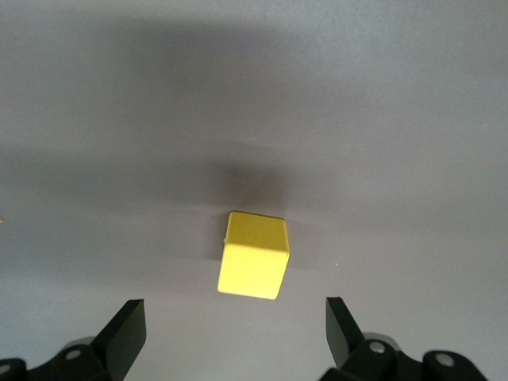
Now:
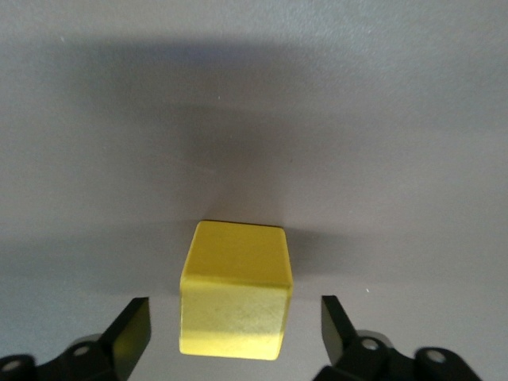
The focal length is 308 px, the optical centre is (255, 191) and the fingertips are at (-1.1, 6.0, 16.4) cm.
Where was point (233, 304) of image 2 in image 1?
[253, 263]
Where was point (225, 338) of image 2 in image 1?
[246, 282]
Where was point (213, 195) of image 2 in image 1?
[241, 195]
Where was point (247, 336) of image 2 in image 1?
[259, 283]
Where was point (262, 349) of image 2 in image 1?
[268, 291]
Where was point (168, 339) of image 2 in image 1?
[207, 285]
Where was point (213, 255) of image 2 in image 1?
[242, 233]
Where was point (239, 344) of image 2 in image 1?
[254, 287]
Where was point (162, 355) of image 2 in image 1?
[202, 295]
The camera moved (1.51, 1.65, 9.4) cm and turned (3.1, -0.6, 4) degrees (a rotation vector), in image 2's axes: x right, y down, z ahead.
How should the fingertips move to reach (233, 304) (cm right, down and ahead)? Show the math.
Match in image 1: (253, 263)
Lens distortion: small
Without the rotation = (253, 263) rotated by (-3.1, 0.6, -4) degrees = (262, 281)
Shift in x = 262 - 233 = 29 px
Pixels from centre = 262 - 255 = 7 px
Depth = (focal length × move right - pixels from centre × move ahead) / shift = (308 × 1.51 - 7 × 9.4) / 29 = (465.08 - 65.8) / 29 = 399.28 / 29 = 13.8 cm
Right of the camera = (x - centre x) × depth / focal length = (233 - 255) × 13.8 / 308 = -1.0 cm
Down from the camera = (y - centre y) × depth / focal length = (304 - 191) × 13.8 / 308 = 5.1 cm
Offset = (right, down, depth) - fingertips = (-1.0, 5.1, 13.8) - (-1.1, 6.0, 16.4) = (0.1, -0.9, -2.6) cm
Between the fingers? maybe
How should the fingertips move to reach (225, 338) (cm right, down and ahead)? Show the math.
Match in image 1: (246, 282)
Lens distortion: small
Without the rotation = (246, 282) rotated by (-3.1, 0.6, -4) degrees = (256, 301)
Shift in y = 301 - 338 = -37 px
Pixels from centre = 301 - 191 = 110 px
Depth = (focal length × move down - pixels from centre × move ahead) / shift = (308 × 1.65 - 110 × 9.4) / (-37) = (508.2 - 1034) / (-37) = -525.8 / (-37) = 14.2 cm
Right of the camera = (x - centre x) × depth / focal length = (225 - 255) × 14.2 / 308 = -1.4 cm
Down from the camera = (y - centre y) × depth / focal length = (338 - 191) × 14.2 / 308 = 6.8 cm
Offset = (right, down, depth) - fingertips = (-1.4, 6.8, 14.2) - (-1.1, 6.0, 16.4) = (-0.3, 0.8, -2.2) cm
Between the fingers? yes
